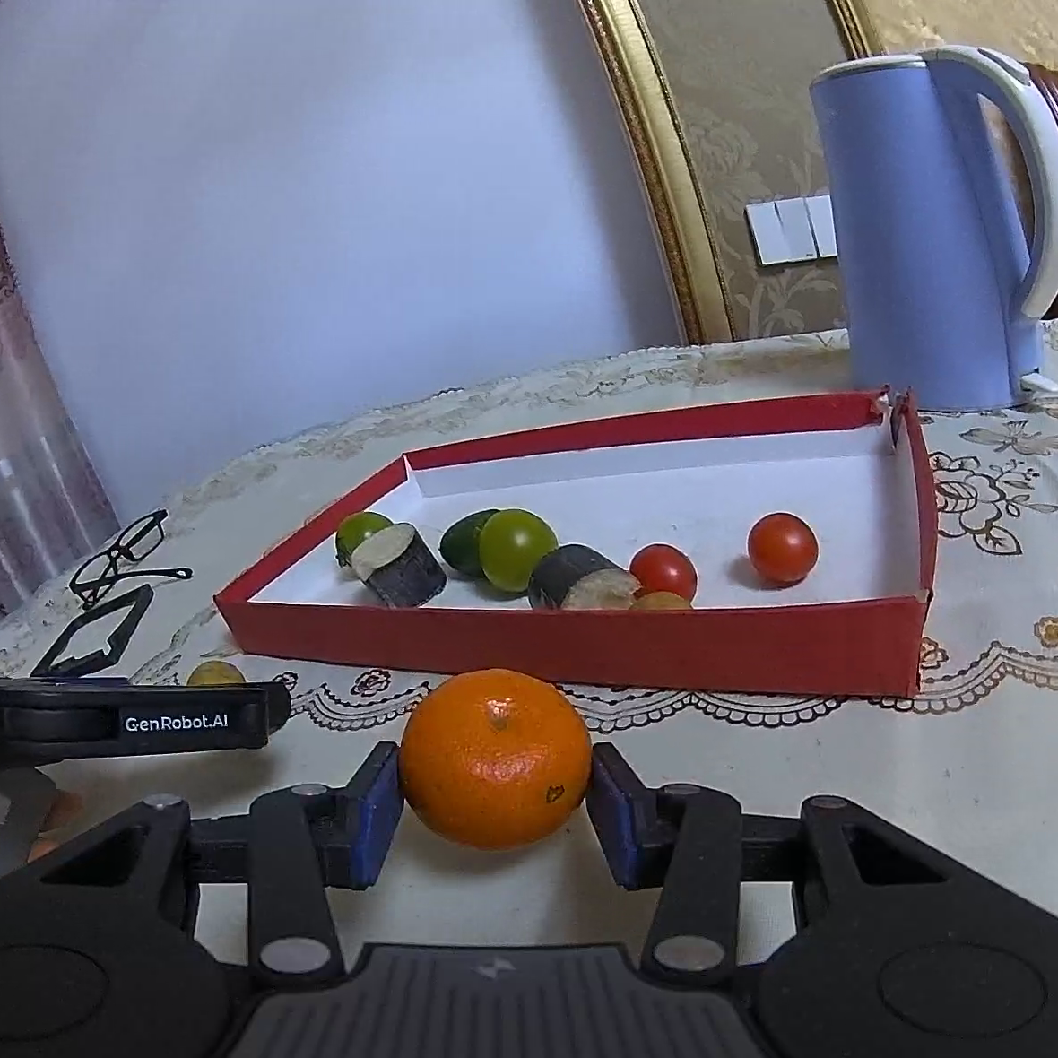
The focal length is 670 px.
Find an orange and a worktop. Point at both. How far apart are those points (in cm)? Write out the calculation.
Orange: at (498, 758), depth ≈ 11.8 cm
Worktop: at (1040, 808), depth ≈ 12.0 cm
Gap in the image plane ≈ 13.9 cm
Depth gap = 12.0 - 11.8 = 0.2 cm
Total distance = √(gap in the image plane² + depth gap²) = √(13.9² + 0.2²) = 13.9 cm
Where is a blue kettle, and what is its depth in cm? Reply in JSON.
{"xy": [941, 234], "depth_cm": 28.7}
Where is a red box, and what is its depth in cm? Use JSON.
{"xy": [592, 646], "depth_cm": 21.5}
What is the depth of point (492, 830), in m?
0.12
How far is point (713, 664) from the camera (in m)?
0.20
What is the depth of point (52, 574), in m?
1.21
